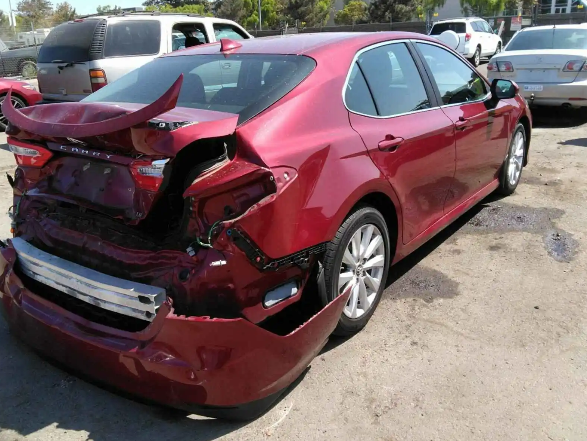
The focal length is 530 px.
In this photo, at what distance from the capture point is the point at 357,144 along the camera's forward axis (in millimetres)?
2976

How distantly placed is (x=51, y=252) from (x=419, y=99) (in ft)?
8.57

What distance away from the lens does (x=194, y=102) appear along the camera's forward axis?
3.00 metres

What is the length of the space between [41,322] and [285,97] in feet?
5.49

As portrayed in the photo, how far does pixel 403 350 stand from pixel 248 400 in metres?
1.17

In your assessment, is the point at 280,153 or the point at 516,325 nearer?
the point at 280,153

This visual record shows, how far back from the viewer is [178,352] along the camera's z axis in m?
2.21

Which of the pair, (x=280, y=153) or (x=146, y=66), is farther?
(x=146, y=66)

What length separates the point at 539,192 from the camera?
5.89 m

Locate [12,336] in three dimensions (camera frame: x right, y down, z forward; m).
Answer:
(-1.70, 0.70, 3.14)

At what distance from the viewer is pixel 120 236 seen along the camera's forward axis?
8.34 feet

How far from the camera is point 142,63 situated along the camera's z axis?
8.02 metres

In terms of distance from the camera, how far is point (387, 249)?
3.39 metres

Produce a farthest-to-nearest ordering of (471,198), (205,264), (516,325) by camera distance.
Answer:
(471,198) → (516,325) → (205,264)

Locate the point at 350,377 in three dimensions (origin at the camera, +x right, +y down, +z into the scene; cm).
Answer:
(31, 85, 291)

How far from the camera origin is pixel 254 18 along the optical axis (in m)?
48.7

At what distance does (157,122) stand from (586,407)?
2.49 m

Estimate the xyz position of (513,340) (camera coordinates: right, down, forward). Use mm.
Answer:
(1317, 720, 3251)

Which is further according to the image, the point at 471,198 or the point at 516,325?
the point at 471,198

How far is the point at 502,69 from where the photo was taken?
9.39 metres

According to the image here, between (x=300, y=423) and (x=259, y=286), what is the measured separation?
0.72 m

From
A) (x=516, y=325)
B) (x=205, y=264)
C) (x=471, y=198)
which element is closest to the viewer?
(x=205, y=264)

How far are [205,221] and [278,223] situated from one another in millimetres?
334
